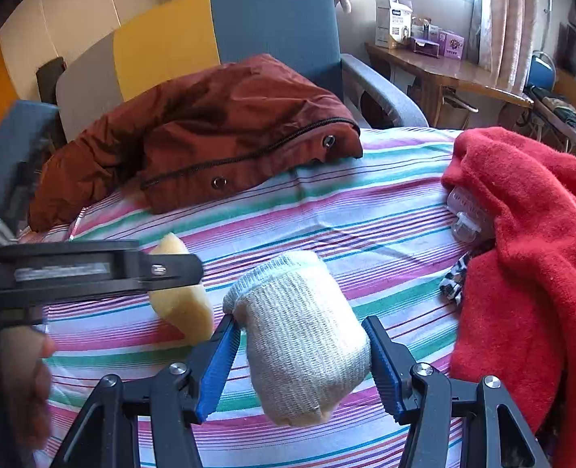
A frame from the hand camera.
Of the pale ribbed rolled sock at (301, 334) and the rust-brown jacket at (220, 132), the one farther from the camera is the rust-brown jacket.
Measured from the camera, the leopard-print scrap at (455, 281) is 16.6 centimetres away.
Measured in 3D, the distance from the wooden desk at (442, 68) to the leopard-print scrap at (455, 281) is 75.7 centimetres.
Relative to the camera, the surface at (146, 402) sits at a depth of 5.8 centimetres.
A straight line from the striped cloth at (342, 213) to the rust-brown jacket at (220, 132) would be 16.6 centimetres long.
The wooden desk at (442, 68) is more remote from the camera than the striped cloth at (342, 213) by 30.2 centimetres.
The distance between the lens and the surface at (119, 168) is 31.5 centimetres.
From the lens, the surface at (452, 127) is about 74.0 centimetres away.
